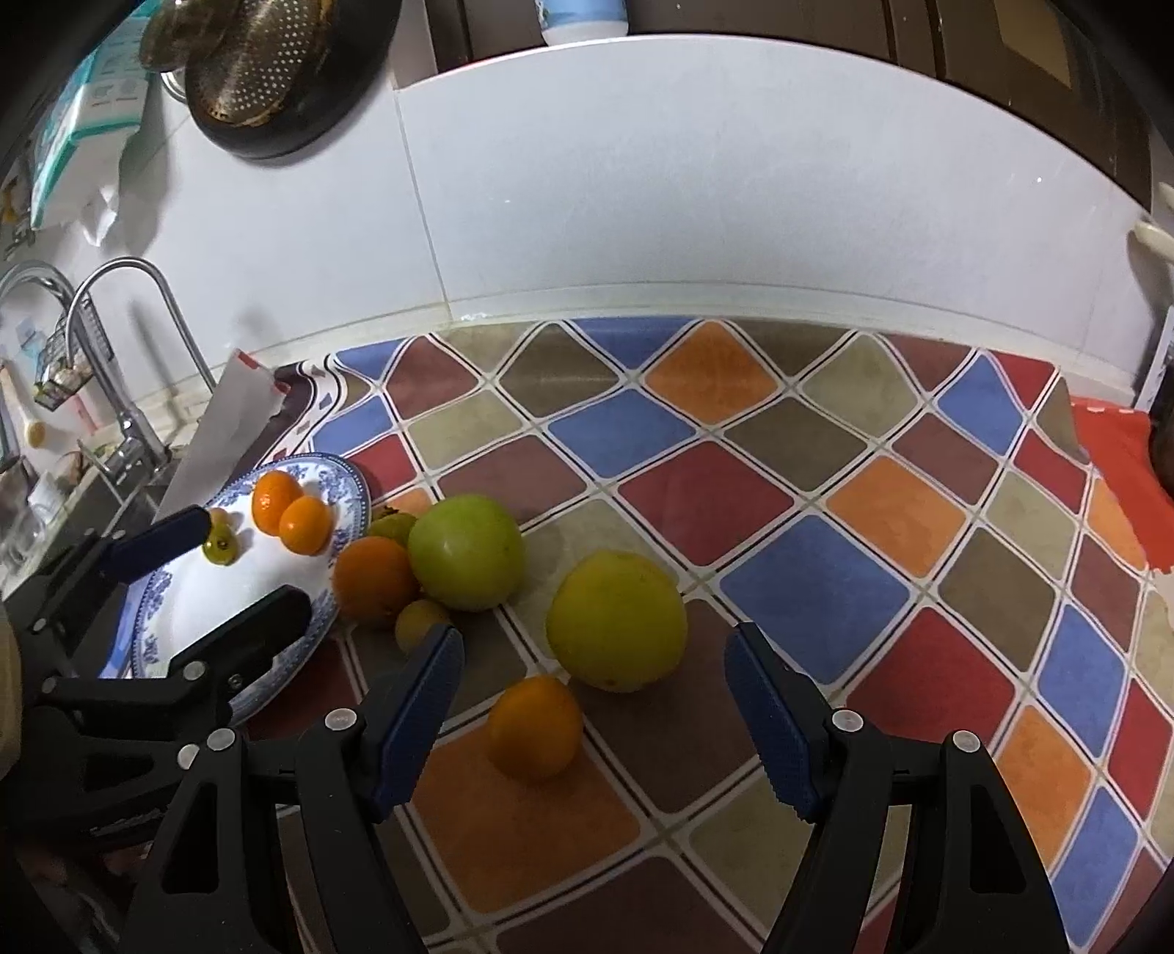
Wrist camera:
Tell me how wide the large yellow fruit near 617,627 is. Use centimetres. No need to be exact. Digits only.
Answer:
5
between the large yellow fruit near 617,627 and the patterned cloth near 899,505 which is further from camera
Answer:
patterned cloth
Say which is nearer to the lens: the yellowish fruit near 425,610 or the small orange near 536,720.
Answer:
small orange
